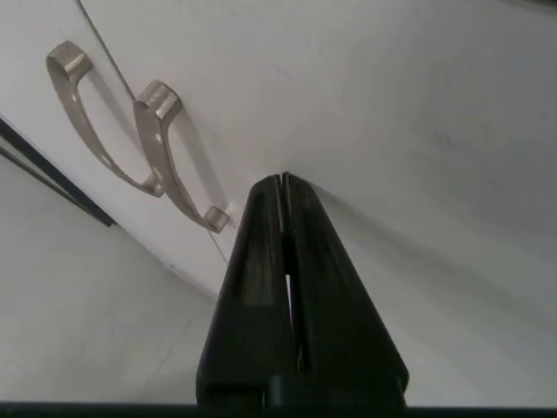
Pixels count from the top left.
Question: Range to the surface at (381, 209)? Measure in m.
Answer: 0.142

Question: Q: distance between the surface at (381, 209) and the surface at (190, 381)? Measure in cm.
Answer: 74.2

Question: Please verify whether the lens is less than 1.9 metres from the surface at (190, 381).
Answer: Yes.

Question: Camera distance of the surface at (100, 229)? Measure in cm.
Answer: 90.1

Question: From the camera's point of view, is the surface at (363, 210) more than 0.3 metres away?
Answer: No.

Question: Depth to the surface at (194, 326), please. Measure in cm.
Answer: 79.0

